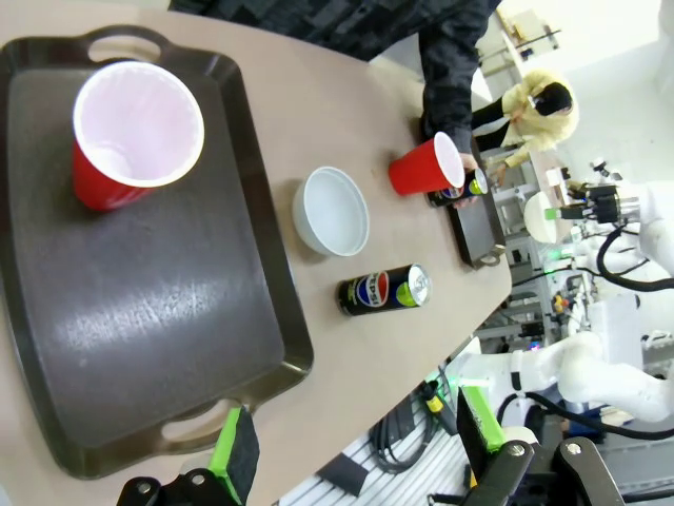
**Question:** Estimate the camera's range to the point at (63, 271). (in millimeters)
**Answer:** approx. 265 mm

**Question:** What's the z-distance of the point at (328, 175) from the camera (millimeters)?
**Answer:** approx. 489 mm

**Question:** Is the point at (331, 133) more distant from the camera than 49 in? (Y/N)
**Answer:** N

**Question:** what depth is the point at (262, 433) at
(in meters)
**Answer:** approx. 0.386 m

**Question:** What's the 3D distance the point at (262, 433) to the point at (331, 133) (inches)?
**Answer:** approx. 17.0 in

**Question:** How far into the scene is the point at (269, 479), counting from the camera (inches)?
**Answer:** approx. 15.0 in

